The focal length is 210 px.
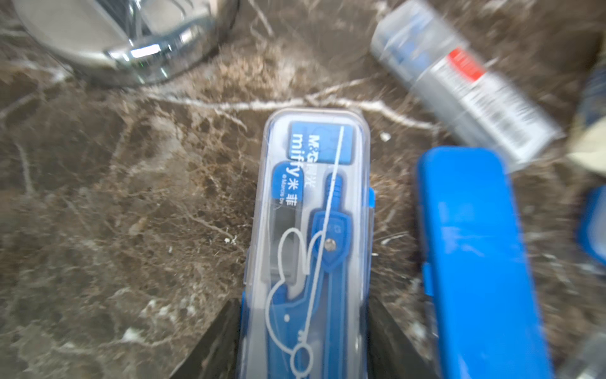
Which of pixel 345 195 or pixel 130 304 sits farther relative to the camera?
pixel 130 304

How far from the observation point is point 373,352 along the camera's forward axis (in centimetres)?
8.0

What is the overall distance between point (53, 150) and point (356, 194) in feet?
0.619

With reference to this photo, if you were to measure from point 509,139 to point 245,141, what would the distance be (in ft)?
0.534

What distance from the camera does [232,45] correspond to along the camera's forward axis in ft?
0.511

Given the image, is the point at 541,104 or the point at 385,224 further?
the point at 541,104

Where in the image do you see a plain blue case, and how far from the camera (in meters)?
(475, 262), 0.112 meters

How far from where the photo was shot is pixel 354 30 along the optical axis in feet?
0.531

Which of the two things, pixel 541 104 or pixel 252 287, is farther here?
pixel 541 104

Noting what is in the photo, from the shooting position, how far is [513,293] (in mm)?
109

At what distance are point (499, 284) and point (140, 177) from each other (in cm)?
21.2

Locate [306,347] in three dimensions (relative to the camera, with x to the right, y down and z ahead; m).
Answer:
(0.002, 0.056, 0.080)

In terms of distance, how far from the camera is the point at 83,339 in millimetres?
113

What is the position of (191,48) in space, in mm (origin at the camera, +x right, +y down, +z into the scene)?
(-74, -89, 144)

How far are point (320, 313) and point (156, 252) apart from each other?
0.332 ft

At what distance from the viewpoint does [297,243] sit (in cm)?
8.7

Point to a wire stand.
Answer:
[114, 40]

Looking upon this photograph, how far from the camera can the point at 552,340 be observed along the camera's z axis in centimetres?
12.1

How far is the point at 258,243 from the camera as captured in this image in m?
0.088

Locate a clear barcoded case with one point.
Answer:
[466, 82]
